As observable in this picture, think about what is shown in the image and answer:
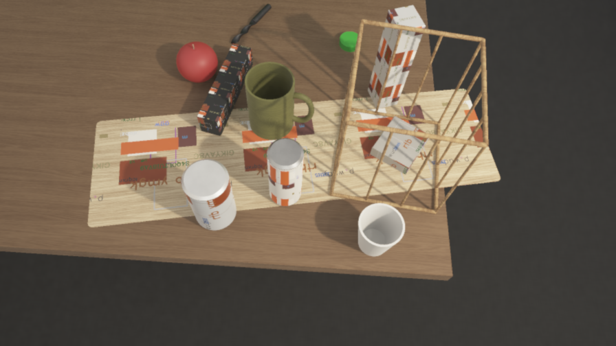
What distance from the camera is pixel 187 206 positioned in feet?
2.427

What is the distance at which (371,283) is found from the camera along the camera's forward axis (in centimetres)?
134.5

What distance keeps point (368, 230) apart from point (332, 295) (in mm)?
649

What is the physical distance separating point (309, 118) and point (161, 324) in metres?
0.822

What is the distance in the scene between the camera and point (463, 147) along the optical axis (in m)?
0.654

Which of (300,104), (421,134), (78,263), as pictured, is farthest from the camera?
(78,263)

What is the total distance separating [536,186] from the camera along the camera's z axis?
152.7 cm

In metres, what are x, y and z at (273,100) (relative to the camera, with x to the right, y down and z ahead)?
(-0.055, -0.114, 0.708)

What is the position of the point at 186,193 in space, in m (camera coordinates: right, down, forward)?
(-0.167, 0.029, 0.621)

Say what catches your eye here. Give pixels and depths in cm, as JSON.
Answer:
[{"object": "cap", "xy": [348, 41], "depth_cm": 91.1}, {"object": "cup", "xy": [379, 228], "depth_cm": 72.7}, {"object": "box", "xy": [225, 90], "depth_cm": 79.9}, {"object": "can", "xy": [210, 193], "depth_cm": 61.9}]

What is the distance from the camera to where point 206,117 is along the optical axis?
77.0 cm

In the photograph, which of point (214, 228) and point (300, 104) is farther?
point (300, 104)

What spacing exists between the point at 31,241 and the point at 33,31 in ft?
1.502

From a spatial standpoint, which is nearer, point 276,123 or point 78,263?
point 276,123

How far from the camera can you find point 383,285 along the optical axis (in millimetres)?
1344

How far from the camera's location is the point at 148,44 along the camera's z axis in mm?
901

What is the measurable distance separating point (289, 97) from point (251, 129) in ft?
0.403

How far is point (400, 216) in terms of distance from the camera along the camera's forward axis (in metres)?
0.667
